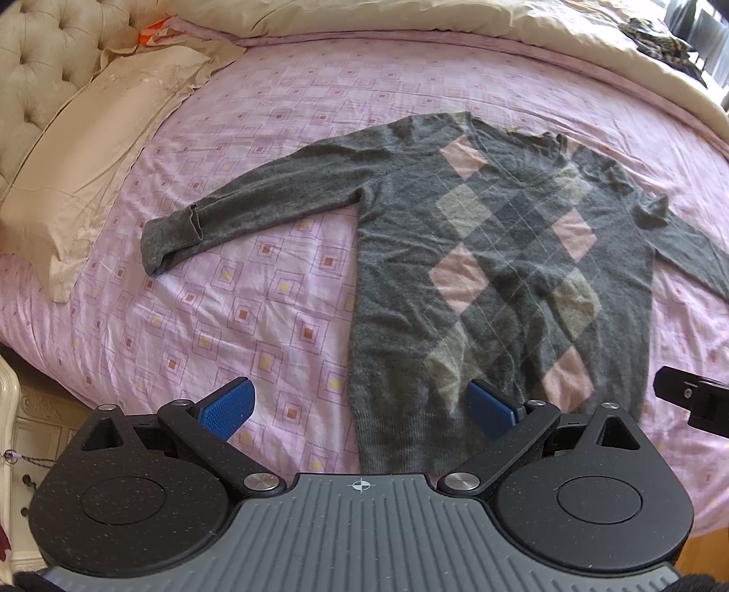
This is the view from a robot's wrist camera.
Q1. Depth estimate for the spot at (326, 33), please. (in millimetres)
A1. It's 633 millimetres away.

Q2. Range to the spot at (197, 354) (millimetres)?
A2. The spot at (197, 354) sits about 364 millimetres away.

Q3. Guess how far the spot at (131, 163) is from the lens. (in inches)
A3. About 20.8 inches.

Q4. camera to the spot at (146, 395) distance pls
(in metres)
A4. Looks like 0.353 metres.

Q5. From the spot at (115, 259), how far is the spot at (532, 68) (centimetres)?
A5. It's about 89.8 centimetres.

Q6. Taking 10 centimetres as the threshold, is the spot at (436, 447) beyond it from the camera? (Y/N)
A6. Y

